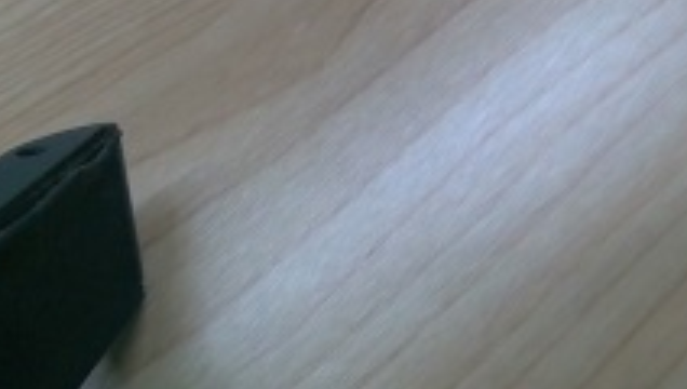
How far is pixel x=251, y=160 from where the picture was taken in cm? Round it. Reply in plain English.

Roughly 11 cm from the viewpoint.

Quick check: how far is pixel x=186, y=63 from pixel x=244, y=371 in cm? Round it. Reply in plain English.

They're about 5 cm apart.

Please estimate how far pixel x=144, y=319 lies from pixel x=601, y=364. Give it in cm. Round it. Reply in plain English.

~6 cm

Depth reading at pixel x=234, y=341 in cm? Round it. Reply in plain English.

Pixel x=234, y=341 sits about 10 cm away.

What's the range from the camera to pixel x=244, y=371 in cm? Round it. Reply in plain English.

About 10 cm from the camera.

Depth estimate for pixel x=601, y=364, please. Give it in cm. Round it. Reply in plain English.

Approximately 9 cm.

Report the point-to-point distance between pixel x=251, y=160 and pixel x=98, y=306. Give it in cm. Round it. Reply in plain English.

It's about 3 cm.

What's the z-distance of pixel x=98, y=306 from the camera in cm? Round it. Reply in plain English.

Its depth is about 8 cm.

